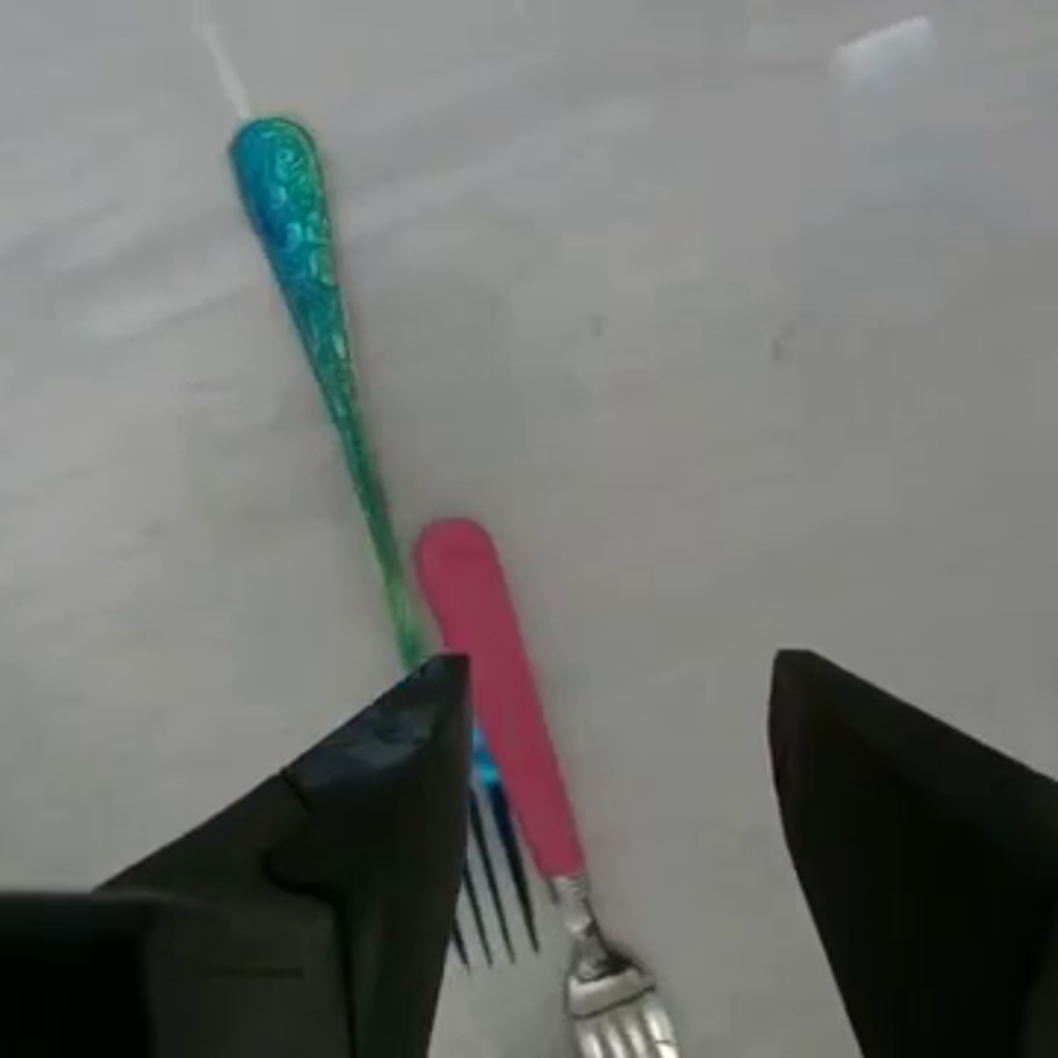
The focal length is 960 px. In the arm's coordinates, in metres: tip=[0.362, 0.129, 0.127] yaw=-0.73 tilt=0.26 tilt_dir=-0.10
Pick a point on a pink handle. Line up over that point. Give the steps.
Pink handle: pixel (459, 568)
Where the gripper would land: (457, 523)
Error right in the picture ≈ 0.000 m
Error up in the picture ≈ -0.011 m
Picture right, in the arm's axes = (cos(yaw), sin(yaw)) = (cos(-0.73), sin(-0.73)) = (0.745, -0.667)
Picture up, in the arm's axes = (-sin(yaw), cos(yaw)) = (0.667, 0.745)
Move = error right × picture right + error up × picture up = 0.000 × (0.745, -0.667) + (-0.011) × (0.667, 0.745) = (-0.007, -0.008) m
Target = tip + move = (0.362, 0.129) + (-0.007, -0.008) = (0.355, 0.121) m
Length of the move = √((-0.007)² + (-0.008)²) = 0.011 m
Lined up before moving (within 0.02 m)? 0.011 < 0.02, so yes
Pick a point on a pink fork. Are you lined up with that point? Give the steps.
Pink fork: pixel (615, 1009)
Where the gripper would land: (457, 523)
Error right in the picture ≈ 0.042 m
Error up in the picture ≈ -0.143 m
Picture right, in the arm's axes = (cos(yaw), sin(yaw)) = (cos(-0.73), sin(-0.73)) = (0.745, -0.667)
Picture up, in the arm's axes = (-sin(yaw), cos(yaw)) = (0.667, 0.745)
Move = error right × picture right + error up × picture up = 0.042 × (0.745, -0.667) + (-0.143) × (0.667, 0.745) = (-0.064, -0.135) m
Target = tip + move = (0.362, 0.129) + (-0.064, -0.135) = (0.298, -0.006) m
Length of the move = √((-0.064)² + (-0.135)²) = 0.149 m
Lined up (within 0.02 m)? 0.149 ≥ 0.02, so no
